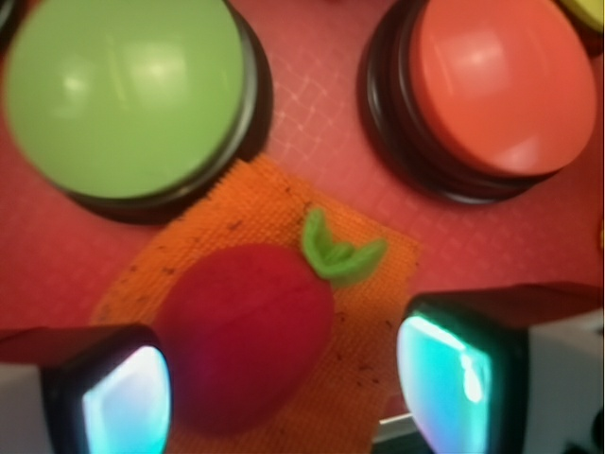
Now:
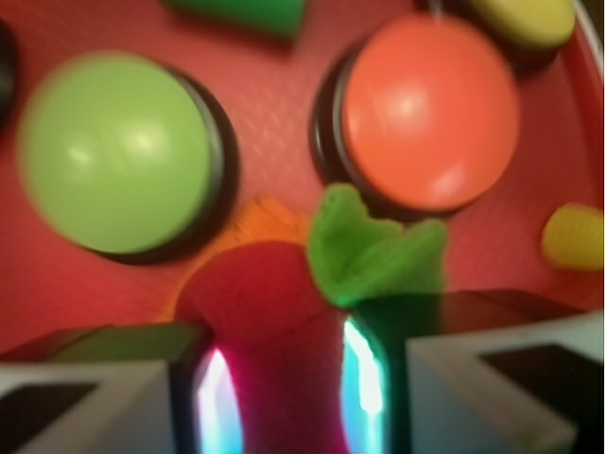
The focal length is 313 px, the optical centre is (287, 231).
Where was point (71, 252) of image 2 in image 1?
[54, 202]
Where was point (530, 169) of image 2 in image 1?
[597, 154]
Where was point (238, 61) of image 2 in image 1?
out of view
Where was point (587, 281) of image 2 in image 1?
out of view
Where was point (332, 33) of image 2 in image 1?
out of view
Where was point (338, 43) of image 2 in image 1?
out of view
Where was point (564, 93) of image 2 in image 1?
out of view
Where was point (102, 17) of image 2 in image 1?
out of view
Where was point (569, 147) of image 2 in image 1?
out of view
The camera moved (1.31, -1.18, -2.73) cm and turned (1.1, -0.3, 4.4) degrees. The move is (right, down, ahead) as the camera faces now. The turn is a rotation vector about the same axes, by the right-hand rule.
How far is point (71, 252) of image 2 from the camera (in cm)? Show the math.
Match in image 1: (54, 202)
Lens distortion: too large to triangulate
Estimated depth ≈ 14.1 cm
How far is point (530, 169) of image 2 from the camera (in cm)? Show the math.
Match in image 1: (597, 154)
Lens distortion: too large to triangulate
Estimated depth ≈ 15.5 cm
